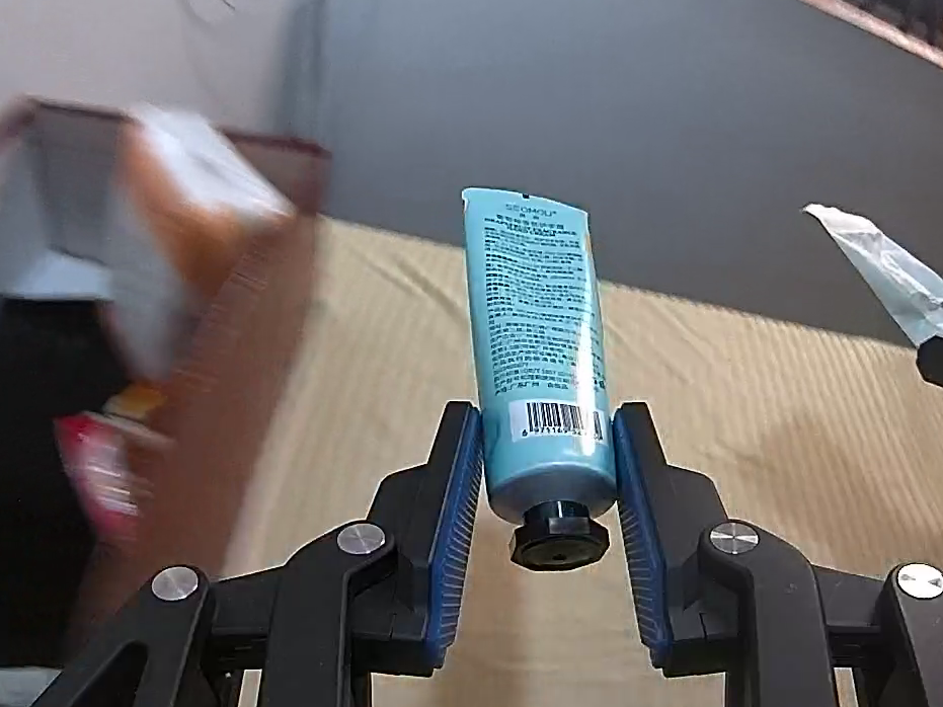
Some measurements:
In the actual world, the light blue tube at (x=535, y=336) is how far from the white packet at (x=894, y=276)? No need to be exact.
roughly 18 centimeters
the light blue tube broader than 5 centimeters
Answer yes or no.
no
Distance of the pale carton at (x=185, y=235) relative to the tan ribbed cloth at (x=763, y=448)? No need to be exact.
roughly 31 centimeters
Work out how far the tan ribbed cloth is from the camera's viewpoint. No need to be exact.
roughly 33 centimeters
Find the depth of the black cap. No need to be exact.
roughly 11 centimeters
